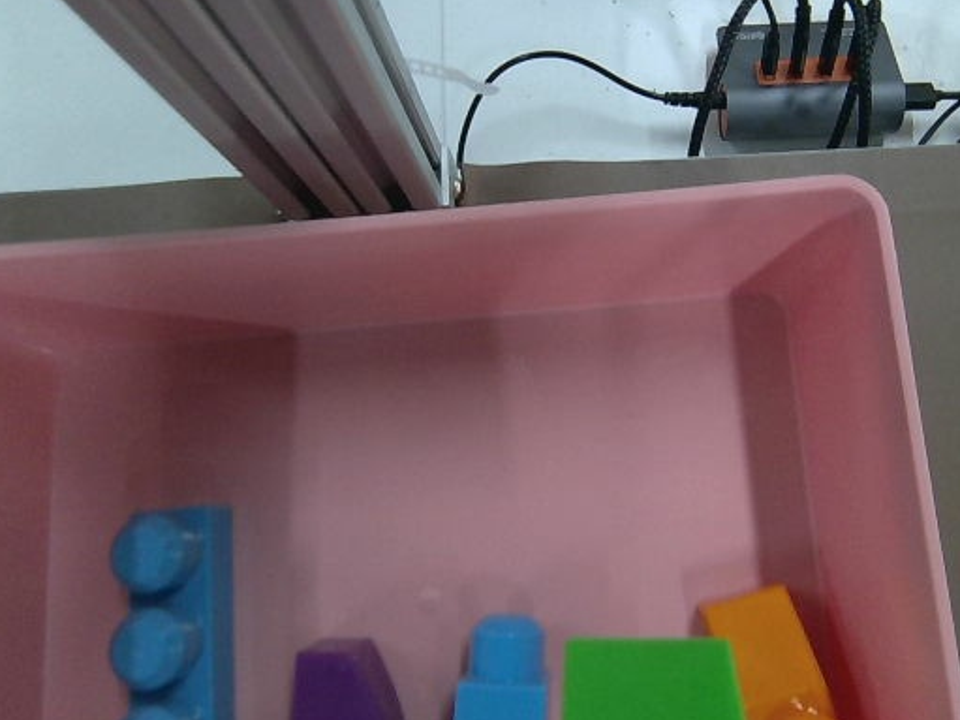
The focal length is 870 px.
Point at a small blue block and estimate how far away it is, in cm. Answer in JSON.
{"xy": [506, 700], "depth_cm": 29.8}
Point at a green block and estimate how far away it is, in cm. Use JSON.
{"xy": [654, 707], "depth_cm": 15.0}
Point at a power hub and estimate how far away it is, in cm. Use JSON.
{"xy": [821, 83], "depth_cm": 45.7}
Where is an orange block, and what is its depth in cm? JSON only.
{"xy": [776, 668], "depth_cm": 29.5}
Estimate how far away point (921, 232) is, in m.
0.364
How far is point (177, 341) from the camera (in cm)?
35.7
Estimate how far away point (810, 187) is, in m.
0.260
